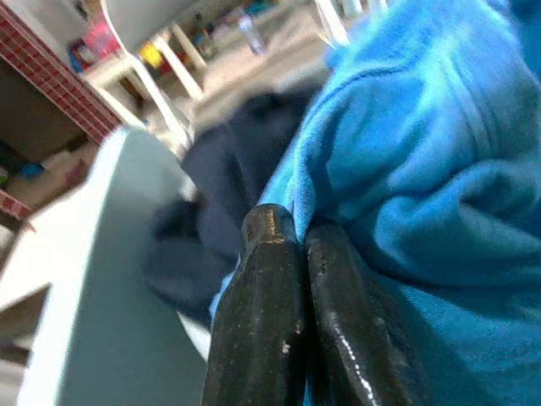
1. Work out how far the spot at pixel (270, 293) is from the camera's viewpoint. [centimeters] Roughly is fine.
6 cm.
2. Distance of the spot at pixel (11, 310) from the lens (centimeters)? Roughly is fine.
65 cm.
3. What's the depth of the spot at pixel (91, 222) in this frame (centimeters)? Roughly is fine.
26 cm.
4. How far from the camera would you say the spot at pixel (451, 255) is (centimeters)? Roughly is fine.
8 cm.
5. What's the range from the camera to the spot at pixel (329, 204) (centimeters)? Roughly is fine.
9 cm.
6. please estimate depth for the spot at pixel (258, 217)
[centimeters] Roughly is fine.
8 cm.
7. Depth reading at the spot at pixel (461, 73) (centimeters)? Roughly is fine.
9 cm.
